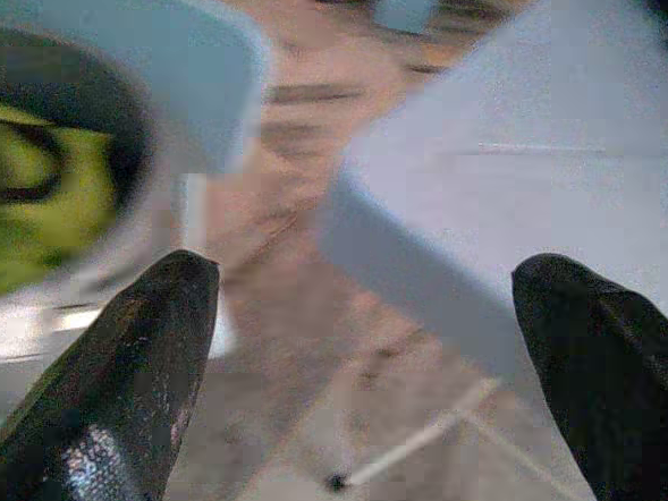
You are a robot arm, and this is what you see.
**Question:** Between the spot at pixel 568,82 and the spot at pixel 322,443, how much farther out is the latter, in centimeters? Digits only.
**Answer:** 60

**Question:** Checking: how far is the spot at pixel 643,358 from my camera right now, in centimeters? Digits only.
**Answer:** 6

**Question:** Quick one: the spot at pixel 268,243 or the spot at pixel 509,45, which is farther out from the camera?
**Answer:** spot at pixel 268,243

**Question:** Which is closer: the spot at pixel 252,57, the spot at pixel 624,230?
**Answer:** spot at pixel 624,230

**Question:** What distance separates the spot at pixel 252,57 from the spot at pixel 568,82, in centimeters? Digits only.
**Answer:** 28

